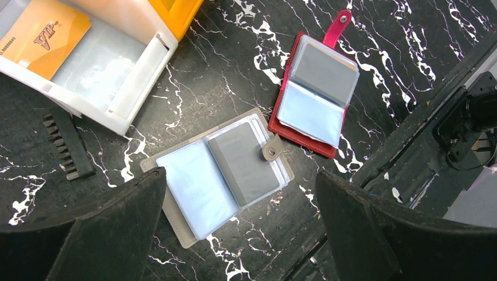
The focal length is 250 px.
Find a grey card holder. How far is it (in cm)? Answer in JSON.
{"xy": [227, 166], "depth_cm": 29.1}
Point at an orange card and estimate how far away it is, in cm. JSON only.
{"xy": [47, 31], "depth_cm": 26.3}
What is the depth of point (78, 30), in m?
0.273
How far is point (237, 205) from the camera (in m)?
0.292
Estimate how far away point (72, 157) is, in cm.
25.6
